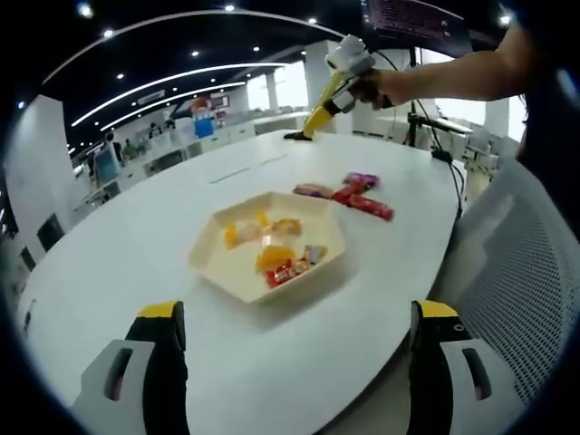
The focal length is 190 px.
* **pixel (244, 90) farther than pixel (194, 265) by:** 4487 millimetres
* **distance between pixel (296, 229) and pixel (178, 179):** 611 millimetres
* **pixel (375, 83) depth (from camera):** 245 millimetres
